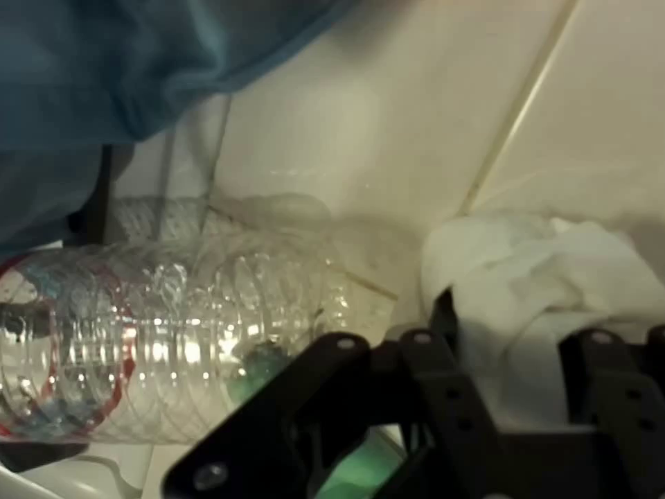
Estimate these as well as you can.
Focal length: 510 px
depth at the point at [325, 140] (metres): 0.158
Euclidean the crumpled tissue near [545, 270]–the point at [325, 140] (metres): 0.076
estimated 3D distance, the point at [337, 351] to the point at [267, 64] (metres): 0.070
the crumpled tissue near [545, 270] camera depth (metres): 0.139
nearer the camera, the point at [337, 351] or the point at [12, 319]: point at [337, 351]
